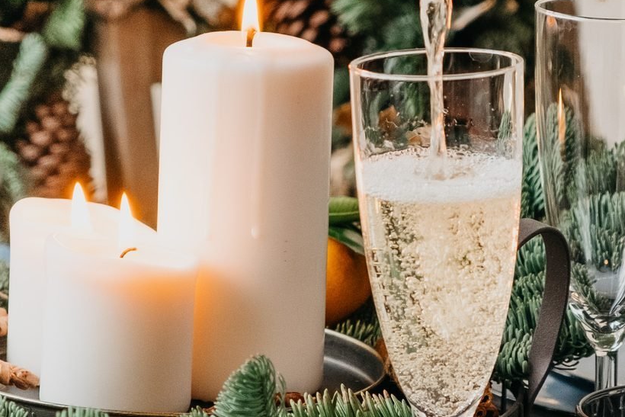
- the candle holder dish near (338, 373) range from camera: 81.2 centimeters
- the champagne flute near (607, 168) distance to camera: 79.9 centimeters
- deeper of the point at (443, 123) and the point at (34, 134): the point at (34, 134)
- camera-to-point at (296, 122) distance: 75.9 centimeters
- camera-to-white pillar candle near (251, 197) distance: 75.8 centimeters
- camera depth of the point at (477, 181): 70.9 centimeters
